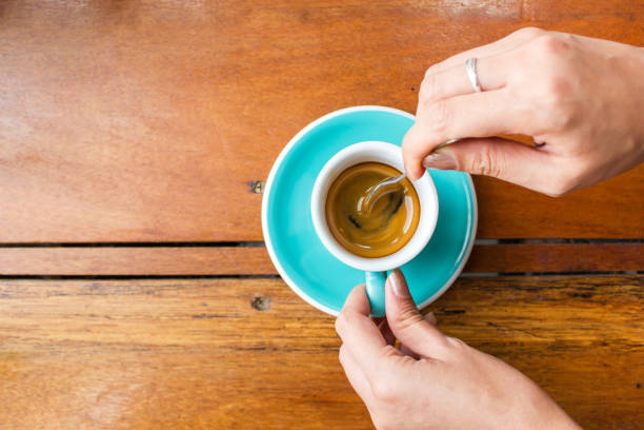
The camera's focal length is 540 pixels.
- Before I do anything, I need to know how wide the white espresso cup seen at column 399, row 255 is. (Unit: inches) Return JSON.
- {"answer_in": 2.3}
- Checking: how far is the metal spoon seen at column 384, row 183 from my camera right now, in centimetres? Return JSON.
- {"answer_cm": 28.6}
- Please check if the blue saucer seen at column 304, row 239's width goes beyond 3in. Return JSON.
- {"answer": true}
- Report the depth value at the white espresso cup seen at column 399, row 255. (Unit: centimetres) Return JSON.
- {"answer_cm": 25.9}
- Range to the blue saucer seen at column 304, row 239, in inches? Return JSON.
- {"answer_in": 11.3}
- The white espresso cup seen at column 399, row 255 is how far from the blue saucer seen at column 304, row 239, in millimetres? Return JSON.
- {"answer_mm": 54}
